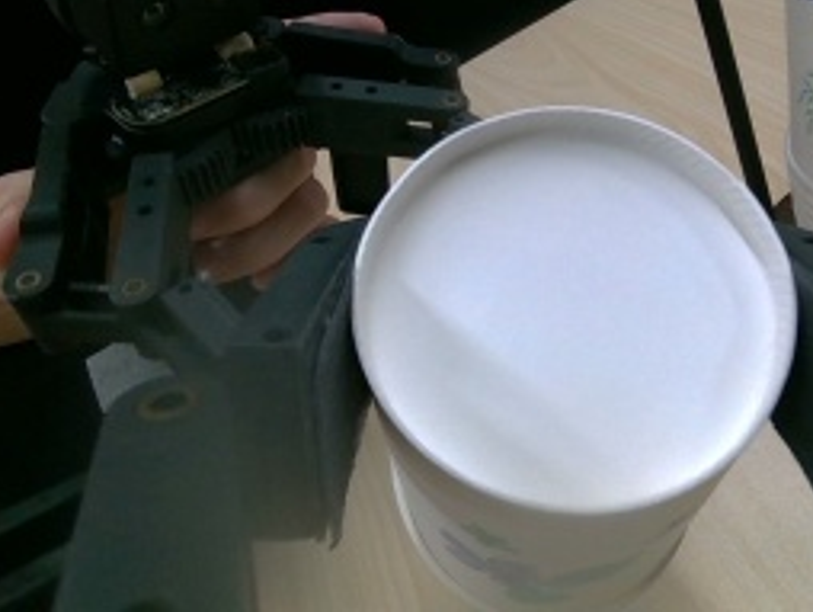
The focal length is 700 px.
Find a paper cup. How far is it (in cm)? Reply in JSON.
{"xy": [577, 293], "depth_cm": 8.2}
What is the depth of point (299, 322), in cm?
7.3
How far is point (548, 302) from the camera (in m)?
0.08
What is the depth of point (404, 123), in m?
0.20
